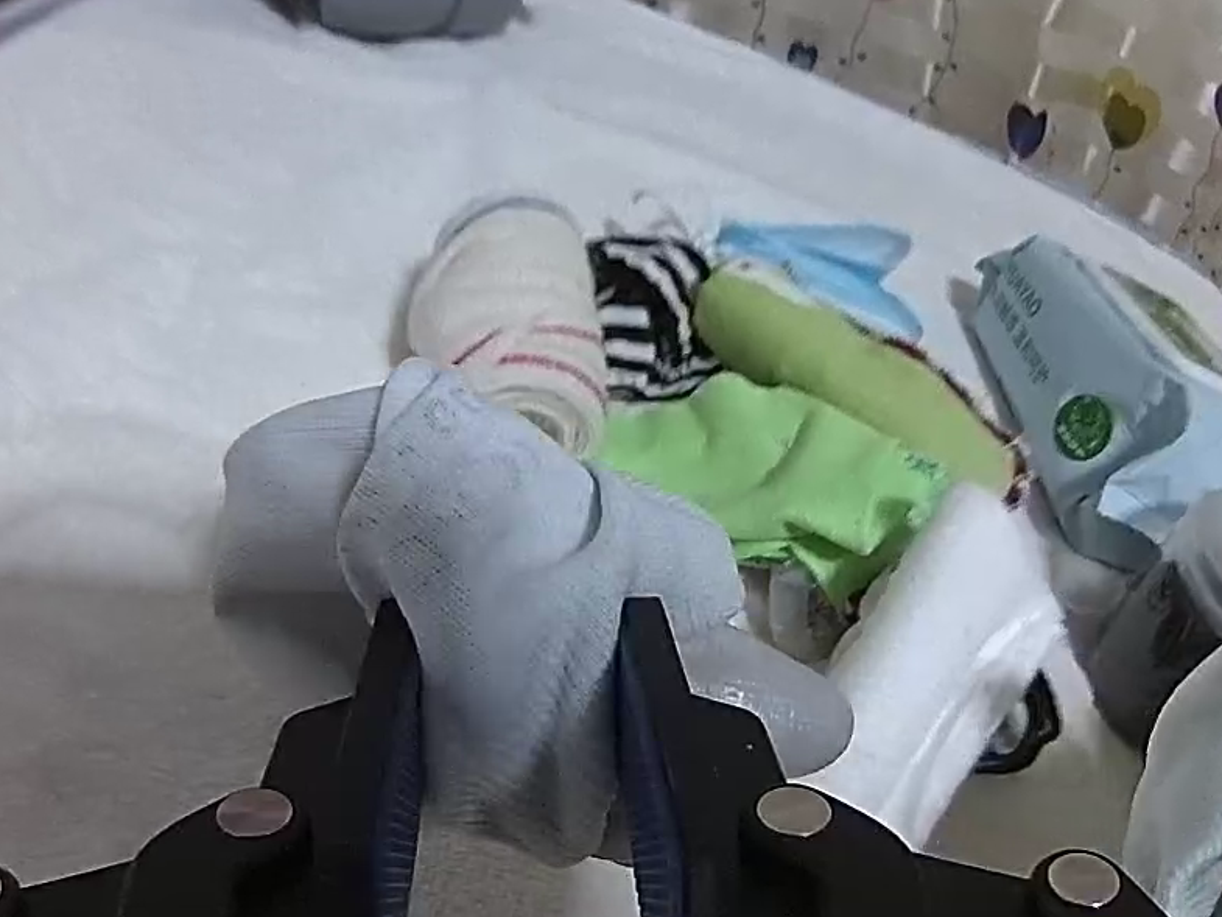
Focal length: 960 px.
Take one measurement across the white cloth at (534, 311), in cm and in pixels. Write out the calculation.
Real size ≈ 5.2 cm
Endpoints: (435, 249), (605, 356)
Size in pixels = √((605 − 435)² + (356 − 249)²) = 201 px
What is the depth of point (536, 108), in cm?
42.2
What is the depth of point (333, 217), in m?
0.31
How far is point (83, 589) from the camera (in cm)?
18.2
